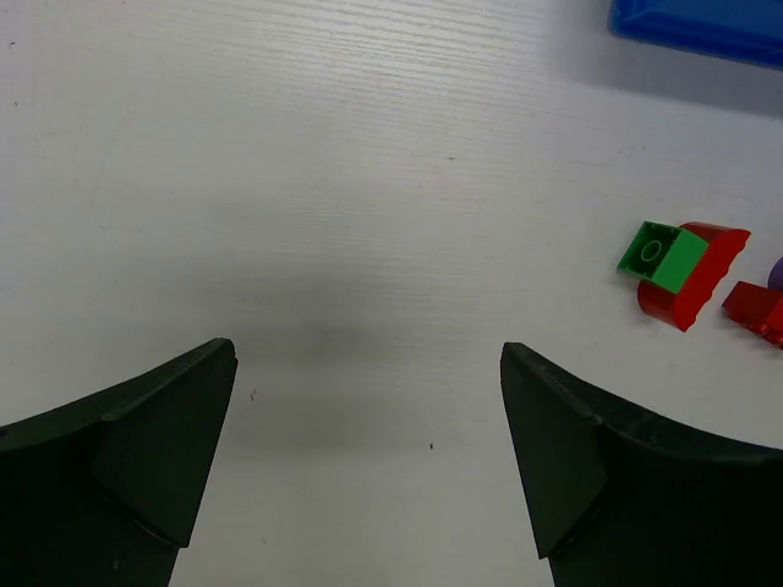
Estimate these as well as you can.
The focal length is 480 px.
Which side of the green brick at pixel (662, 256) do I nudge, left or right, so it ends up closer to the middle of the image?
(A) right
(B) left
A
Is the red curved lego at pixel (675, 308) lost if only the left half of the frame is kept?
(A) no
(B) yes
B
If a marble started at the green brick at pixel (662, 256) and rolled straight toward the left edge of the photo, would it cross the photo's centre line?
(A) yes
(B) no
A
